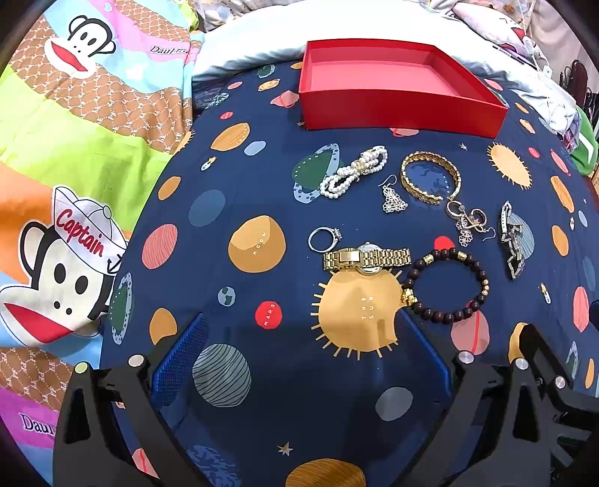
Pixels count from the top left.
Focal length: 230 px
[request] please estimate depth for the surface at column 423, row 236
[reply] ~15.7 cm
[request] For this photo, is the surface at column 495, row 206 or the surface at column 343, row 433 closer to the camera?
[reply] the surface at column 343, row 433
[request] Pick the nearer of the surface at column 428, row 148 and the surface at column 181, row 109.
[reply] the surface at column 428, row 148
[request] When you look at this picture and think about how far things are from the camera, which would you say is nearer, the surface at column 307, row 75 or the surface at column 324, row 350?
[reply] the surface at column 324, row 350
[request] Distance, the surface at column 428, row 148 to the surface at column 324, row 350?
[reply] ~20.6 cm
